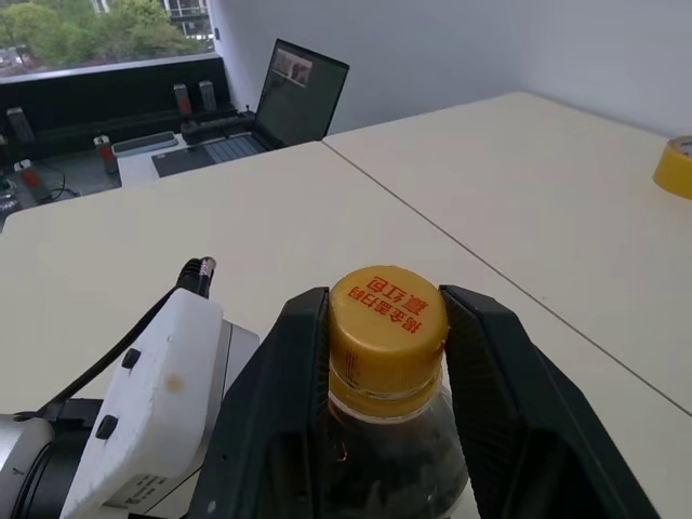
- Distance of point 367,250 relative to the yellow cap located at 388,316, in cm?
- Roughly 29.6 cm
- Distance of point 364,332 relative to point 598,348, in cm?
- Roughly 26.4 cm
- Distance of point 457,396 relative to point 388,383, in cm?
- Roughly 1.4 cm
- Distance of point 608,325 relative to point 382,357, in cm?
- Roughly 28.6 cm
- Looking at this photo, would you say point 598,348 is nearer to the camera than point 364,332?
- No
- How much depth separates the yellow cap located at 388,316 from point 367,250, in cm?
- Roughly 29.5 cm
